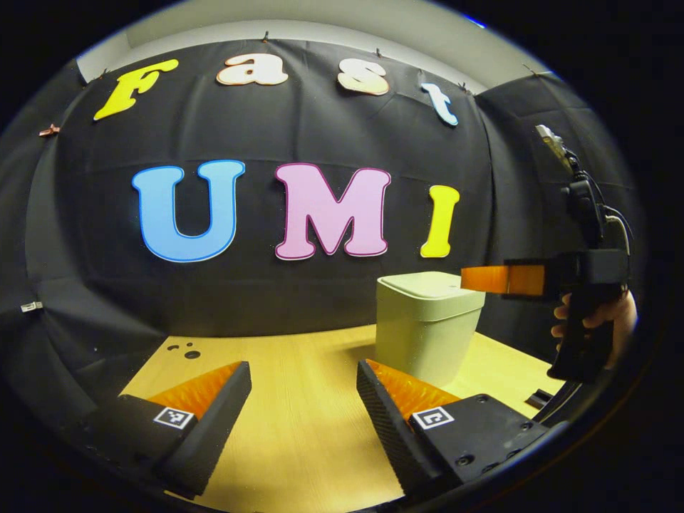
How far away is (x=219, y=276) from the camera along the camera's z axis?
0.58 m

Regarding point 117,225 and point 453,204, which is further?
point 453,204

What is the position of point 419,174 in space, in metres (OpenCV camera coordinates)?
(0.288, -0.328, 0.743)

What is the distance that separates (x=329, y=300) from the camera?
0.72 metres

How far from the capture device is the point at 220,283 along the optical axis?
0.58 meters

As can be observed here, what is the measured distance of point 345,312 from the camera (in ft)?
2.49

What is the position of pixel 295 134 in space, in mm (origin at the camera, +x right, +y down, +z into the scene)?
(-118, -408, 569)

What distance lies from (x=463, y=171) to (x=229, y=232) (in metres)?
0.94

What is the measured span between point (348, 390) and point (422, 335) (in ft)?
0.84

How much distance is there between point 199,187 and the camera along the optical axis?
500mm

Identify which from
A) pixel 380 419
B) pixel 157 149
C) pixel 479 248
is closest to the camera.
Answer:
pixel 380 419

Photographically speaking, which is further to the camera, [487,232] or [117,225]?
[487,232]

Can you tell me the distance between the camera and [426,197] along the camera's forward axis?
0.77 m

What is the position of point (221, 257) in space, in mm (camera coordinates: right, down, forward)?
(-329, 2, 566)

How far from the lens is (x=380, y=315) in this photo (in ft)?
1.68

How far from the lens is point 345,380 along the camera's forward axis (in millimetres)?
503

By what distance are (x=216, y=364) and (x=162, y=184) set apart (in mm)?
605

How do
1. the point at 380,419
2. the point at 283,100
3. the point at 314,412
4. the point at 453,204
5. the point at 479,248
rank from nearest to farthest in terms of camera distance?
the point at 380,419 → the point at 314,412 → the point at 283,100 → the point at 453,204 → the point at 479,248

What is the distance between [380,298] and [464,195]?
2.232ft

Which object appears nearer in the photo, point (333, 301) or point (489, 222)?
point (333, 301)

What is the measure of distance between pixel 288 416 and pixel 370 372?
38.2cm

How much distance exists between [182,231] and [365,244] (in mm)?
537

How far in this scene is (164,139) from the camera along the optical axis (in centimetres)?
42.1
